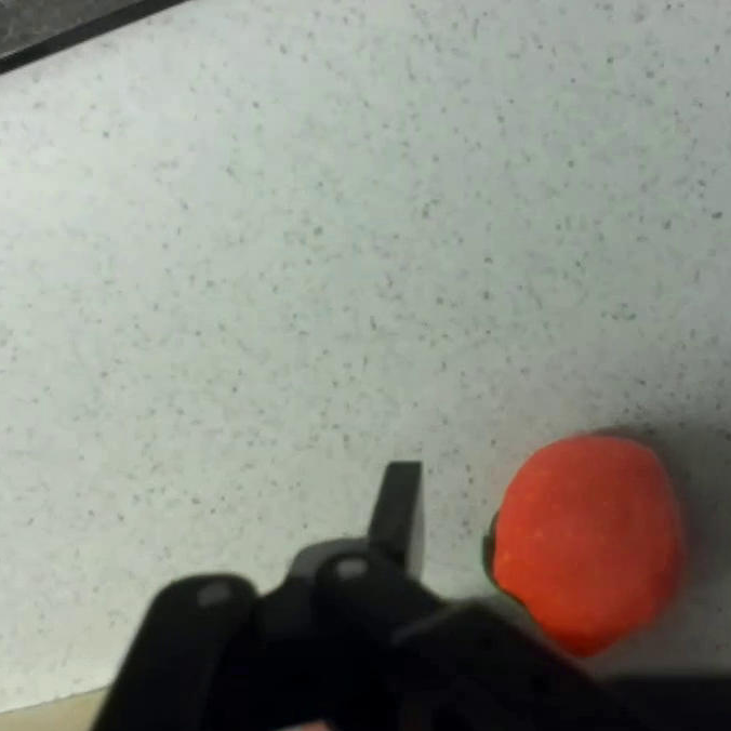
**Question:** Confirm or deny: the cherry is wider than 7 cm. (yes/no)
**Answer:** No.

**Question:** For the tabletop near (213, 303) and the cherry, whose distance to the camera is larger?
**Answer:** When the tabletop and the cherry are compared by camera distance, the farther is the tabletop.

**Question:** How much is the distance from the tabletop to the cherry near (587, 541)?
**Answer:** The segment joining the tabletop and the cherry has a length of 13.1 cm.

